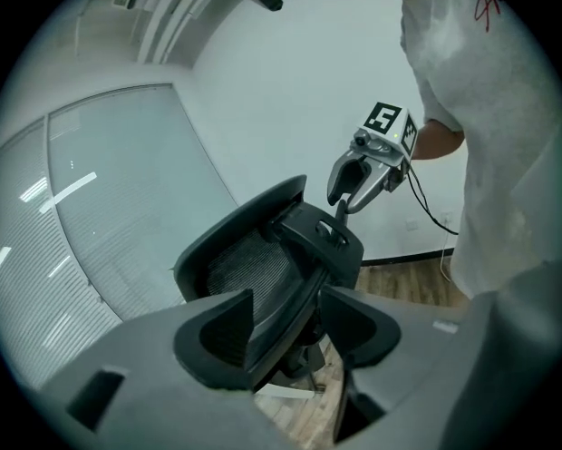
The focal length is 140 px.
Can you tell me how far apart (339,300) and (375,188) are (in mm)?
177

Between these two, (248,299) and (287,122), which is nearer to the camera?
(248,299)

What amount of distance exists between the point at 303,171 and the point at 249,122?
0.582 meters

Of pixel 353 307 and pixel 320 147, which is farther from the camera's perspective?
pixel 320 147

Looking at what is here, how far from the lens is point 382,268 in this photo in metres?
1.123

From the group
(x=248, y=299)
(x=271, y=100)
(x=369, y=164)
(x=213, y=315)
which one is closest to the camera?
(x=213, y=315)

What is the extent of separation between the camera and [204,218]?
40.19 inches

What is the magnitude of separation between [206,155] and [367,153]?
1.356 metres

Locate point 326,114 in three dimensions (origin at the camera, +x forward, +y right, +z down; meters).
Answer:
(0.720, 0.295, -0.715)

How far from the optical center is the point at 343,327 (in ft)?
0.271

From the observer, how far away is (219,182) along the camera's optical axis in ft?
3.878

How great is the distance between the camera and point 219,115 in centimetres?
93.6

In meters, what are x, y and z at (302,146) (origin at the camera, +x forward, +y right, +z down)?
(0.901, 0.153, -0.566)

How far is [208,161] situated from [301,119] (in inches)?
34.74

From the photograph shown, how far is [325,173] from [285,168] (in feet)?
1.017

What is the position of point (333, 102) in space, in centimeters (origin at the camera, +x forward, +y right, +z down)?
(65.9, 32.6, -76.9)

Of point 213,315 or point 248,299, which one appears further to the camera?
point 248,299

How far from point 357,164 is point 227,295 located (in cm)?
27.0

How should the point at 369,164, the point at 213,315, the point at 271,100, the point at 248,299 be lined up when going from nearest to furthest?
the point at 213,315 → the point at 248,299 → the point at 369,164 → the point at 271,100

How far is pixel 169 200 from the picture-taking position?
32.49 inches

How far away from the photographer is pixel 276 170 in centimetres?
106.1

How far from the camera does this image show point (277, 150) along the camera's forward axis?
97.3 cm

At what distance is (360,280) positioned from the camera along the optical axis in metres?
1.168
